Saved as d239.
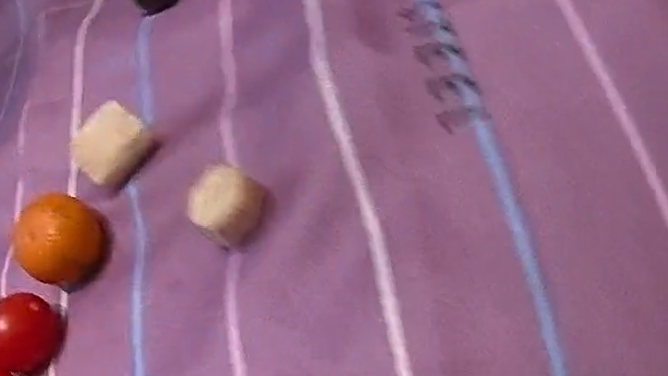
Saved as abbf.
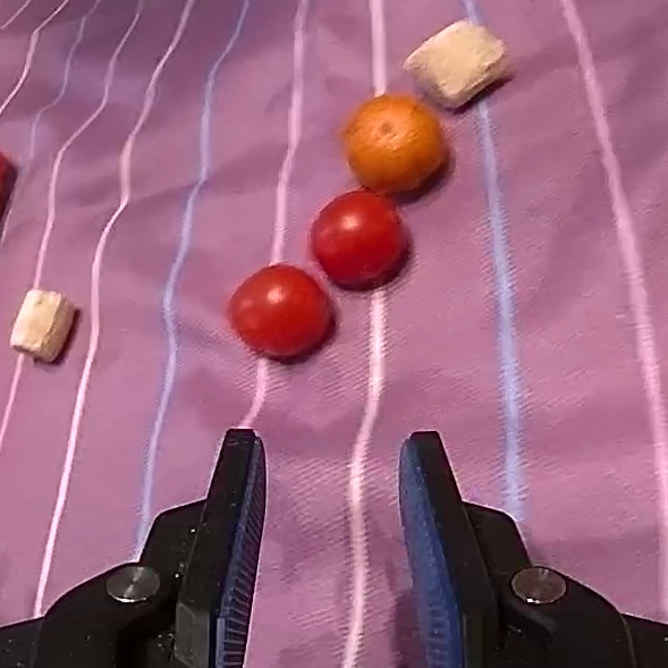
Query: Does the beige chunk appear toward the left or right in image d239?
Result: left
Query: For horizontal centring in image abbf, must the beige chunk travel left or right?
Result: left
